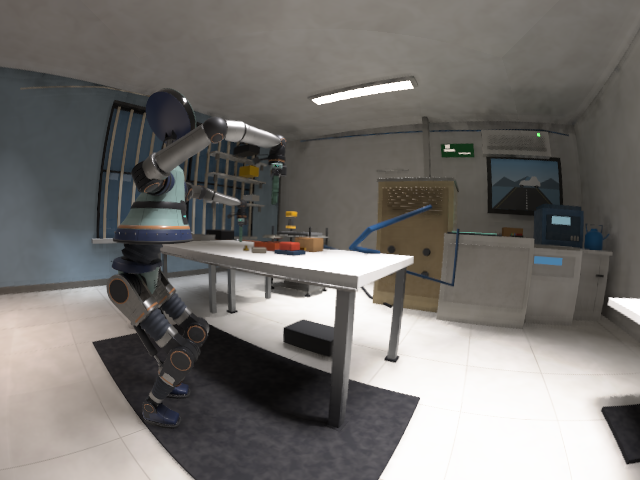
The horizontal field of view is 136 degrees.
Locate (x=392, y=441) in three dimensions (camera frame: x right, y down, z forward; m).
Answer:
(0.325, 0.903, 0.940)

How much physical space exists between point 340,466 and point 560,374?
1692 mm

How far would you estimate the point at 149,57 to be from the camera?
2.357m

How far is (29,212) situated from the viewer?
203.5 cm

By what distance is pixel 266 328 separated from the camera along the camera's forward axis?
2373mm

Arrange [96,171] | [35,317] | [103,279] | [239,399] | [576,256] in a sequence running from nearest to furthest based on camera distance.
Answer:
[239,399] → [35,317] → [576,256] → [96,171] → [103,279]

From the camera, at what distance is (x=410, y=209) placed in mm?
3077

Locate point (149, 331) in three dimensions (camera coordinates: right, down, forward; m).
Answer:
(-0.668, 0.359, 0.866)

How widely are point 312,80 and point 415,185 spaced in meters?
2.066

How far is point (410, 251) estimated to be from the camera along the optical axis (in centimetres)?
308.8

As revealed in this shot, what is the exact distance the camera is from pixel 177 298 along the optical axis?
1159 millimetres

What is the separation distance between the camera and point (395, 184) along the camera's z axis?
3182 mm

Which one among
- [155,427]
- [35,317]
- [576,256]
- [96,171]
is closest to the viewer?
[155,427]

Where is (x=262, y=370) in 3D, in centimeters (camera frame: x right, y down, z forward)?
(-37.2, 84.5, 157.7)

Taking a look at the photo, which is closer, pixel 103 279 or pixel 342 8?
pixel 342 8

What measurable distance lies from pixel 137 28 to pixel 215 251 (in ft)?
8.802

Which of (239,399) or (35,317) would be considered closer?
(239,399)

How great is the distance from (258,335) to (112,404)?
4.543 feet

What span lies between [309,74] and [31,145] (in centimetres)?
404.0

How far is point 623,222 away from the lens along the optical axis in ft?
5.661

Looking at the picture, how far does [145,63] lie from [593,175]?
21.667 ft

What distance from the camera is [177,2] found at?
1.565 m

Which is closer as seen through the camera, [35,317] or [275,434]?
[275,434]
